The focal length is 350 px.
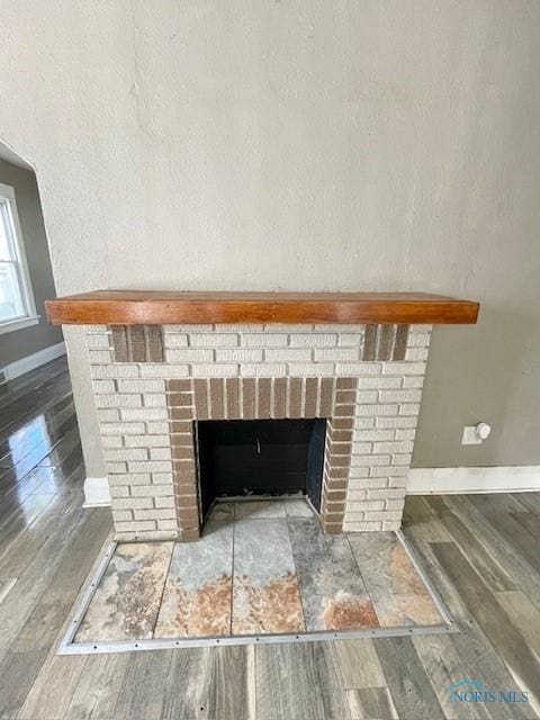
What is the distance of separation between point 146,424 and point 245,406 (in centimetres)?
44

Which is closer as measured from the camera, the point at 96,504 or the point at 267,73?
the point at 267,73

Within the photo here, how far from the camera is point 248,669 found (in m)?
1.19

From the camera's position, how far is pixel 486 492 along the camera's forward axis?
2109mm

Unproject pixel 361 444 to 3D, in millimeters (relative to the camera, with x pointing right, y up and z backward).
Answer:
(430, -398, -1664)

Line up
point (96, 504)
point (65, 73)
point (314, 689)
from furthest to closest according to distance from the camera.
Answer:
point (96, 504), point (65, 73), point (314, 689)

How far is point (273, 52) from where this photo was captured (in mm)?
1397

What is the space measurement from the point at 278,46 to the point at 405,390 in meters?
1.50

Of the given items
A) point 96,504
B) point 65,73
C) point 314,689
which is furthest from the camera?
point 96,504

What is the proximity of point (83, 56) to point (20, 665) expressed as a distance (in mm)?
2225

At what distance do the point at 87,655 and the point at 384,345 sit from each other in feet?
5.20

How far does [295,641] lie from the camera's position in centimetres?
127

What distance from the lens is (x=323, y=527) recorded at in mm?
1784

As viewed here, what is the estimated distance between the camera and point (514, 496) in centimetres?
208

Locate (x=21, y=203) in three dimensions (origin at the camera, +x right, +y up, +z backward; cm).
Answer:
(-317, 200, -453)

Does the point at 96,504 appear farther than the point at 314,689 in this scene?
Yes

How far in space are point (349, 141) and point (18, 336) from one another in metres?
4.53

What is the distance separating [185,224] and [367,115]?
0.89m

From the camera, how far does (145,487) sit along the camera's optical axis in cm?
165

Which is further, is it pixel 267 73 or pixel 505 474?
pixel 505 474

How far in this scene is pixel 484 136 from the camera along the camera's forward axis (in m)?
1.55

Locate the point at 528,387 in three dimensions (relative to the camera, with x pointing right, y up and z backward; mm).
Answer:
(1426, -152, -1960)

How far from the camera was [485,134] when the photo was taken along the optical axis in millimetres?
1553
